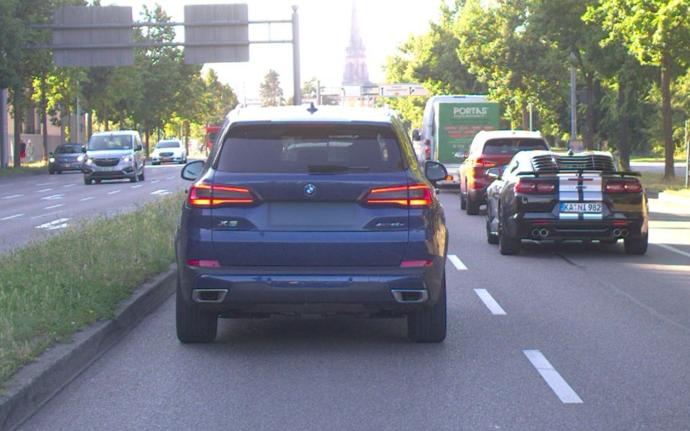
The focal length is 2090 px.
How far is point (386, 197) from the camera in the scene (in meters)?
14.0

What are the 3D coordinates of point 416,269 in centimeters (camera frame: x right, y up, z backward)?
(47, -35, -1384)

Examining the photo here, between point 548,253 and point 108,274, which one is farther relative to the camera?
point 548,253

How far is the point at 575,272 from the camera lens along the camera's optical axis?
77.0 ft

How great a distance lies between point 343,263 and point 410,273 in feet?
1.52

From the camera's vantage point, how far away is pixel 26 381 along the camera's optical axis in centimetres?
1142

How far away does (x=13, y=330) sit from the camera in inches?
540

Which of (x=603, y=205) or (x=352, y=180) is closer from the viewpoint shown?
(x=352, y=180)

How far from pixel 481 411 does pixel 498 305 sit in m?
7.45

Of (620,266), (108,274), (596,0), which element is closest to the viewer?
(108,274)

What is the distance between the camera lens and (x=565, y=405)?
1197 centimetres

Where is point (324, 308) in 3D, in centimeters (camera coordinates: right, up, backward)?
(-14, -62, -1395)

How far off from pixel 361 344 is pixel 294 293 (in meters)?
1.57

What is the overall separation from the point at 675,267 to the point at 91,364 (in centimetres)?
1210

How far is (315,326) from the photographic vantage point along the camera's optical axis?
14.5 metres

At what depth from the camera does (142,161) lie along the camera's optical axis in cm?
7226

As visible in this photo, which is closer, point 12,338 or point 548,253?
point 12,338

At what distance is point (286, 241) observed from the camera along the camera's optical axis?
13951mm

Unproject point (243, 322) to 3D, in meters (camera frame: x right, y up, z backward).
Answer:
(-0.72, -0.75, -14.87)

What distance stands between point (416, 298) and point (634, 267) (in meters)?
10.8

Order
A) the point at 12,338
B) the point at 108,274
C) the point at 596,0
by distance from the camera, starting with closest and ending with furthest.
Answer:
the point at 12,338 < the point at 108,274 < the point at 596,0

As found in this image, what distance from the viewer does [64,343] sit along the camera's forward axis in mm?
13524

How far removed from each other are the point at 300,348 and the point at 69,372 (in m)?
2.95
